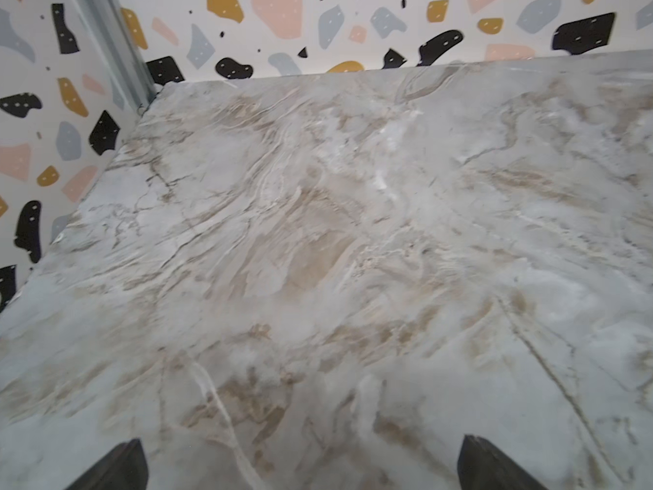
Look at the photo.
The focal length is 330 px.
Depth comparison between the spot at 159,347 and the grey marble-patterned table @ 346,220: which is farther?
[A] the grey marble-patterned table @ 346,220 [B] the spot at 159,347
A
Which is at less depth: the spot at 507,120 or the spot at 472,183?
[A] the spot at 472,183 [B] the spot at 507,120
A
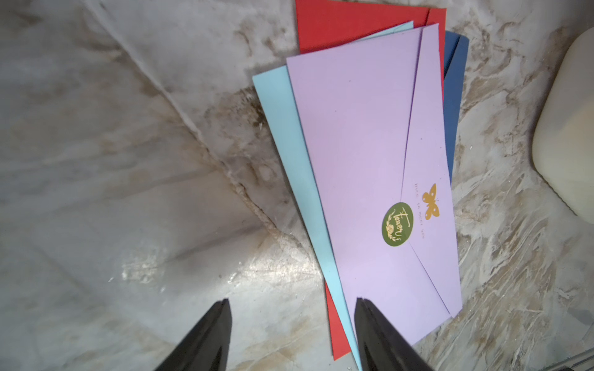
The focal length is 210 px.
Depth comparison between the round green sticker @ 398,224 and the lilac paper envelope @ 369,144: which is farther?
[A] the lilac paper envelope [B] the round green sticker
B
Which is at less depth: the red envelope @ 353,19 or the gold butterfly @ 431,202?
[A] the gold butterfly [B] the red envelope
B
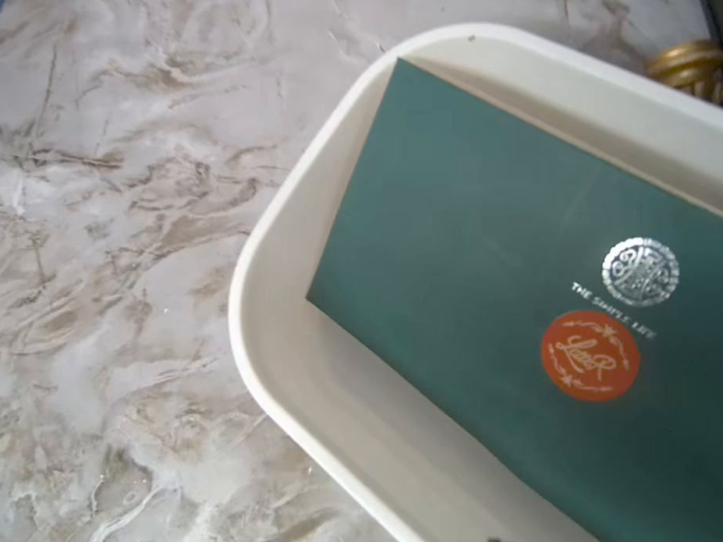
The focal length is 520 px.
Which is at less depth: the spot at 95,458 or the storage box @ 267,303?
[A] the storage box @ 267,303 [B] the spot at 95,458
A
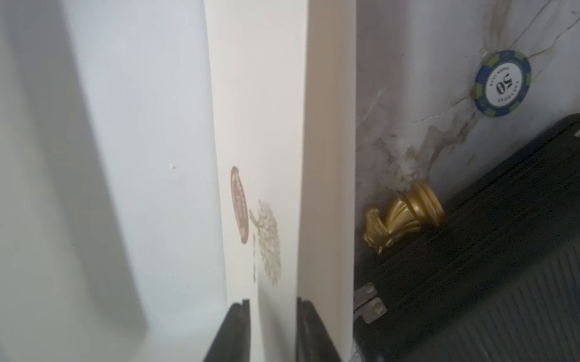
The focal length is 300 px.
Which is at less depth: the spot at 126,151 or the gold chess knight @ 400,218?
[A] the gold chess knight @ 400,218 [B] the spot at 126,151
B
